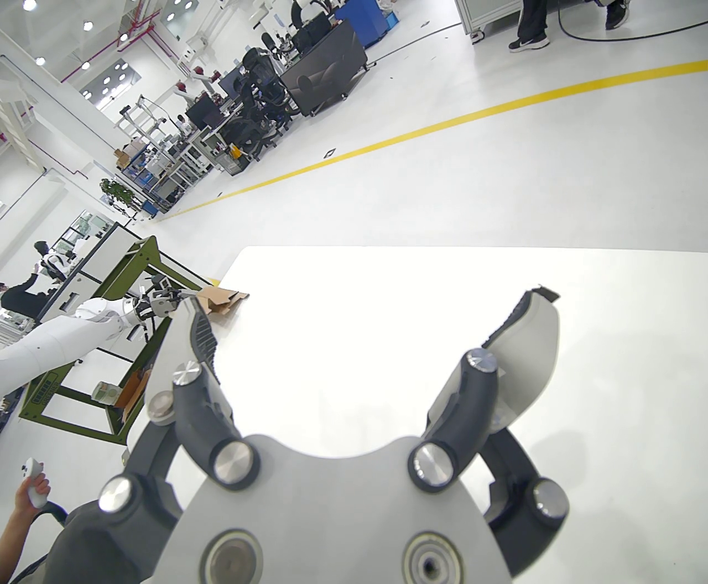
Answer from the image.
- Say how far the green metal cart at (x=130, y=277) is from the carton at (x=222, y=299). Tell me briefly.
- Roughly 47.6 centimeters in a straight line.
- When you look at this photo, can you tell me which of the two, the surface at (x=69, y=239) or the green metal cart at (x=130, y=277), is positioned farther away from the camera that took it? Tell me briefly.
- It's the surface at (x=69, y=239).
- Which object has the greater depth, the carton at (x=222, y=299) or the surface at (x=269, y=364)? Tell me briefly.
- The carton at (x=222, y=299) is more distant.
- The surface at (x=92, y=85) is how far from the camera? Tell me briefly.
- Looks like 349.8 centimeters.
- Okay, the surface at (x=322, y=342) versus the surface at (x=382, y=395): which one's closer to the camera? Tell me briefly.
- Looks like the surface at (x=382, y=395).
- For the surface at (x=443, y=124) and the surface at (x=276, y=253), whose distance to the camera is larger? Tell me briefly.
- I think the surface at (x=443, y=124).
